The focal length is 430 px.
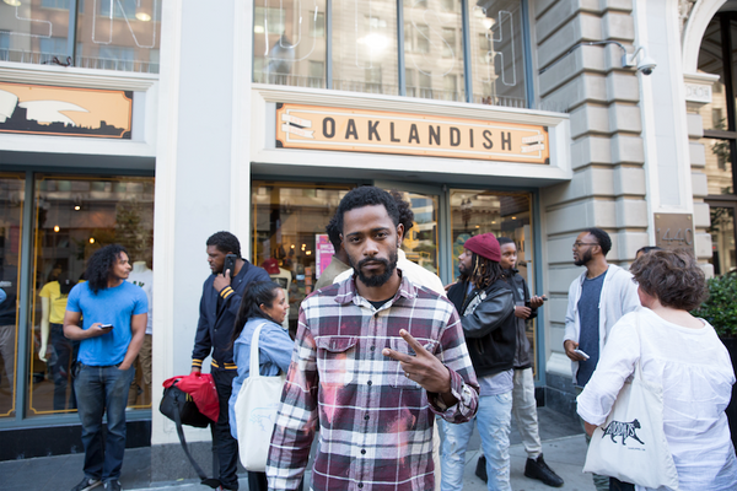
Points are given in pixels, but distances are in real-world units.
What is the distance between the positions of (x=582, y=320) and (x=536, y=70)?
453cm

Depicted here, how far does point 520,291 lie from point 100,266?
3.89m

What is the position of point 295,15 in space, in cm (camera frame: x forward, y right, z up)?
(577, -98, 309)

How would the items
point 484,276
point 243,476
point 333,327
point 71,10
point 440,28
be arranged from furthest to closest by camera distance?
point 440,28
point 71,10
point 243,476
point 484,276
point 333,327

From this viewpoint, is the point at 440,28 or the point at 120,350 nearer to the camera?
the point at 120,350

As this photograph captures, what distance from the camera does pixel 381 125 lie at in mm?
5457

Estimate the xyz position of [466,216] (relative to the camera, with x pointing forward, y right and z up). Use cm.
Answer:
(643, 146, 43)

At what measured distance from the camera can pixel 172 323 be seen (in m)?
4.39

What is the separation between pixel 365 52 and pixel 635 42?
378cm

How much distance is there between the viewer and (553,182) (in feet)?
20.5

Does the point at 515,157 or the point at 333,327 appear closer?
the point at 333,327

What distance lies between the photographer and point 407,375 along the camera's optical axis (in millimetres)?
1356

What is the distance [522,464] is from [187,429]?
3.42m

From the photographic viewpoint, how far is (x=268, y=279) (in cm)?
345

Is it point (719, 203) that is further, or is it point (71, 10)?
point (719, 203)

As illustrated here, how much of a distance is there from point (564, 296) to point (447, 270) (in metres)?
1.70

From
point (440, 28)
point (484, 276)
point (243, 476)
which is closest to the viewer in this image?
point (484, 276)

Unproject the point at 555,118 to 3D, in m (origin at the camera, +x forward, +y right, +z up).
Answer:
(6.15, 2.68, 1.82)

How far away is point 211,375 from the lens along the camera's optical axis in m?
3.61

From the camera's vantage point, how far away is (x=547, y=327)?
641cm

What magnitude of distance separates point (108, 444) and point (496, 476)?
3317 millimetres

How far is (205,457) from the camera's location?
4301 millimetres

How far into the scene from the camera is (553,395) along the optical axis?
19.6 ft
